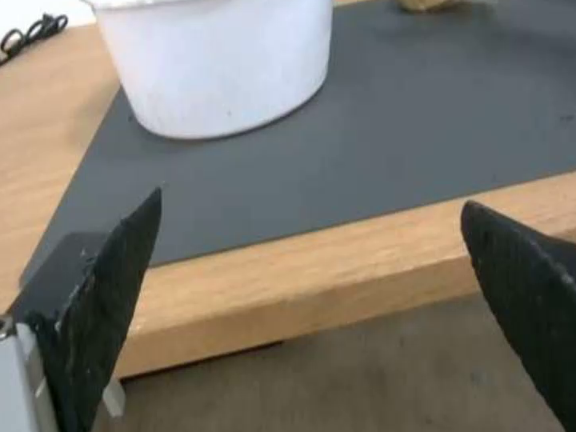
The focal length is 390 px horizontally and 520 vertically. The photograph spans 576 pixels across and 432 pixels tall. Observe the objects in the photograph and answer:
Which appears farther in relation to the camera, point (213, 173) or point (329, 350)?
point (329, 350)

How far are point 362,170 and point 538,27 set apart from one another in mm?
274

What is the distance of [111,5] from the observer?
10.07 inches

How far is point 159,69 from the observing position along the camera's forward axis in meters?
0.277

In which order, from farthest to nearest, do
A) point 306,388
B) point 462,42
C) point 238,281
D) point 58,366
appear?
point 306,388 > point 462,42 > point 238,281 > point 58,366

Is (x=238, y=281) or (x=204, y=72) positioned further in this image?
(x=204, y=72)

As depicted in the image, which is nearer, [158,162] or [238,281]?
[238,281]

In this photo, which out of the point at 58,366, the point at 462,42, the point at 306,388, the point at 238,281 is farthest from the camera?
the point at 306,388

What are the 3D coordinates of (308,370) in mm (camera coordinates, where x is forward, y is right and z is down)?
(1130, 59, 335)

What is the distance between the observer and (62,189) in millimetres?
294

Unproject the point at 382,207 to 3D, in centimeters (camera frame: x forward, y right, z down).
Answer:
(23.1, 5.5, -0.4)

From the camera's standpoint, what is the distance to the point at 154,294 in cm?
20.9

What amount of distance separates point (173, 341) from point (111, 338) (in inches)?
4.38

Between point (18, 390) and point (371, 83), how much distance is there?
33.2 centimetres

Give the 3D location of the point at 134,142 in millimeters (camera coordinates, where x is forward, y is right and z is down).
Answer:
(328, -130, -47)

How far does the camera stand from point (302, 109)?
0.332 metres

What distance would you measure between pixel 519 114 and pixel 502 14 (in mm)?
206

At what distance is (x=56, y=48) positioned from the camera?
61.7 centimetres

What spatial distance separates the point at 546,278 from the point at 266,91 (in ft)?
0.785

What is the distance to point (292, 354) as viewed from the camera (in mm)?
1174

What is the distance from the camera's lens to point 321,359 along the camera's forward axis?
1149 millimetres

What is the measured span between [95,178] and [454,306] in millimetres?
1164

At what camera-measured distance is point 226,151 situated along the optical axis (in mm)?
297
